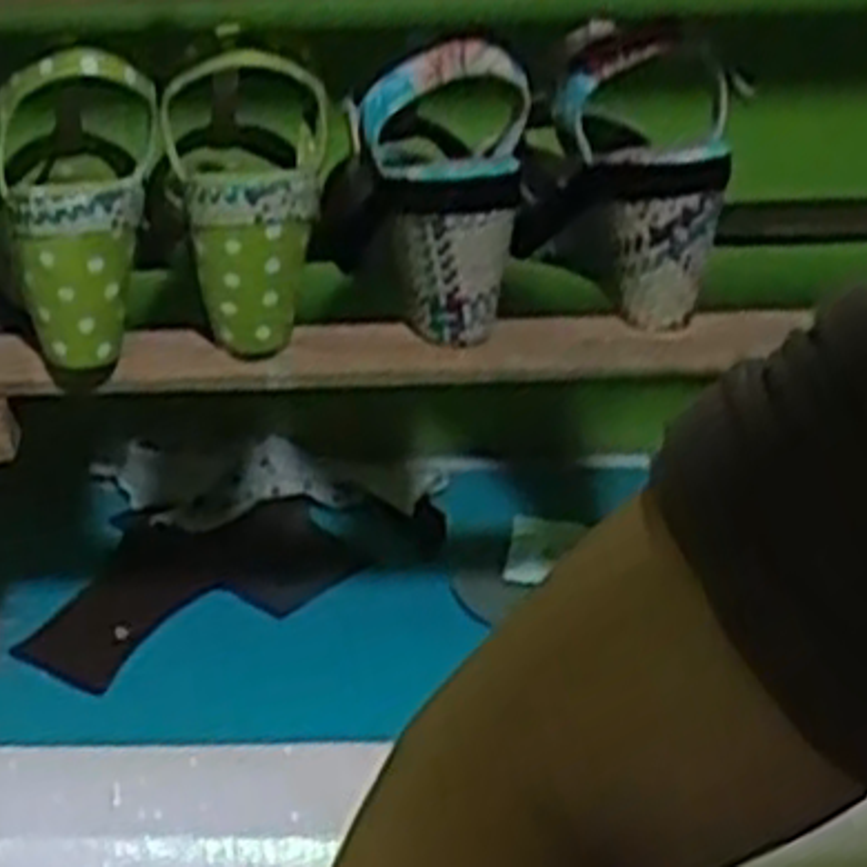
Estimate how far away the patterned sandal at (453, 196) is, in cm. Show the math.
Endpoints: (469, 36), (432, 343)
Physical span ≈ 14.5 cm
Span in the image = √((469 - 432)² + (343 - 36)²) = 309 px
Focal length ≈ 1530 px
Depth = focal length × physical span / span in the image = 1530 × 14.5 / 309 = 71.8 cm
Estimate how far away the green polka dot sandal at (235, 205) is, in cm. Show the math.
Endpoints: (241, 48), (256, 357)
Physical span ≈ 14.7 cm
Span in the image = √((256 - 241)² + (357 - 48)²) = 309 px
Depth = focal length × physical span / span in the image = 1530 × 14.7 / 309 = 72.8 cm
